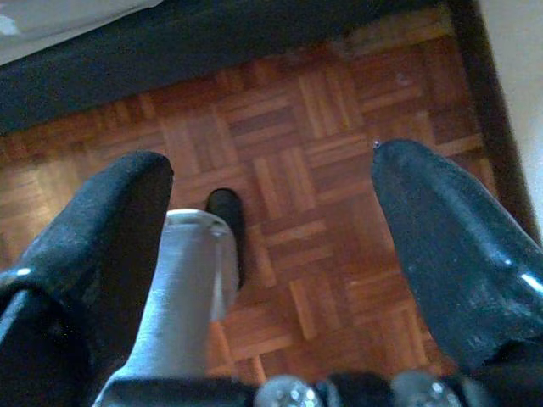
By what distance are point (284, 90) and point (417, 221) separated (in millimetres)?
605

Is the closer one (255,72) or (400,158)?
(400,158)

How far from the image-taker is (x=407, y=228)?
3.14 inches

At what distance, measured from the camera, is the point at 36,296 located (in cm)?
5.2

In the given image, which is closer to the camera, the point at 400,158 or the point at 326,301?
the point at 400,158

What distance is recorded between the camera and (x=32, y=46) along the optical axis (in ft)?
1.208

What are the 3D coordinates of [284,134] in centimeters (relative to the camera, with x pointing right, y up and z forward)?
(2.6, 12.6, 65.1)

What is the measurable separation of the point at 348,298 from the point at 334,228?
145mm

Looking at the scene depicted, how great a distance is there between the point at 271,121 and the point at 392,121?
23.1 cm

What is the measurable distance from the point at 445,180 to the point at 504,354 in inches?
1.24

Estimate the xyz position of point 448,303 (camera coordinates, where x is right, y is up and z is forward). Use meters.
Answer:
(0.034, -0.020, 0.065)

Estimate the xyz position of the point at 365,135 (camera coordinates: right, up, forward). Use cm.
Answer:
(18.0, 12.6, 65.5)

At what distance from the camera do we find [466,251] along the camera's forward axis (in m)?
0.060

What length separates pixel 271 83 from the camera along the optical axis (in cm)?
63.9

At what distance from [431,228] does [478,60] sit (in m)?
0.695

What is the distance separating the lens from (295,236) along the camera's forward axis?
66.8 centimetres

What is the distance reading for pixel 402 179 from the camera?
0.266 feet

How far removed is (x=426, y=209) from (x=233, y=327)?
0.668 metres

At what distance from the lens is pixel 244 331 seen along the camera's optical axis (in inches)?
26.83

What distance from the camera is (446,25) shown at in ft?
2.096

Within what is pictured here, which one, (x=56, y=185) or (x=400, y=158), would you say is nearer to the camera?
(x=400, y=158)
